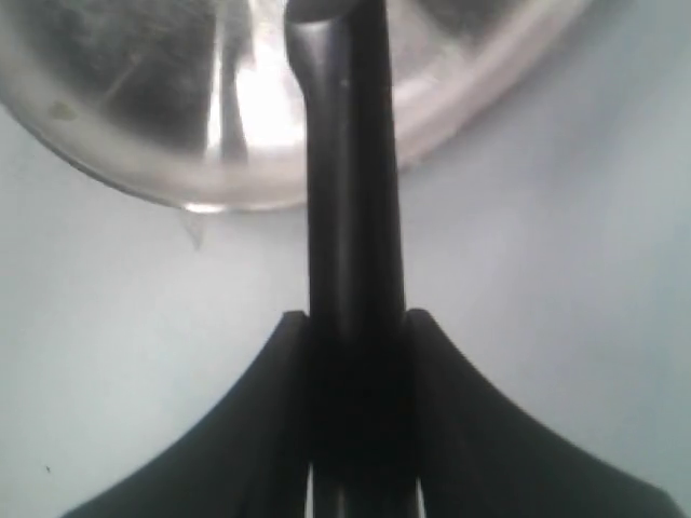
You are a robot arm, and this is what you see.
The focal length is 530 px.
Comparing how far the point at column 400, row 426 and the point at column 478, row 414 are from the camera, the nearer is the point at column 478, row 414.
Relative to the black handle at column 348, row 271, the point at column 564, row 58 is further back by 6 centimeters.
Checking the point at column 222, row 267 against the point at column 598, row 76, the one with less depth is the point at column 598, row 76.
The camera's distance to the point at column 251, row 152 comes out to 19 centimeters.
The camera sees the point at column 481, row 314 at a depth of 18 centimeters.
